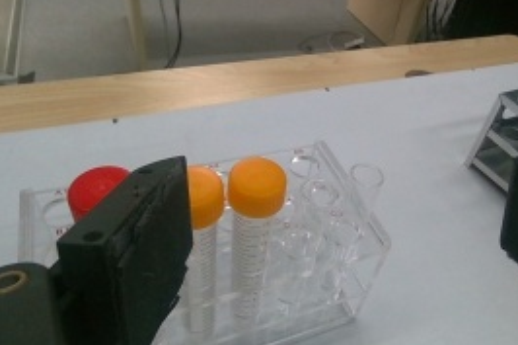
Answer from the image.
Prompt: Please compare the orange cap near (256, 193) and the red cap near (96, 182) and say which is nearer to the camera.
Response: red cap

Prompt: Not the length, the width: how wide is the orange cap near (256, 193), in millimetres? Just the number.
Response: 20

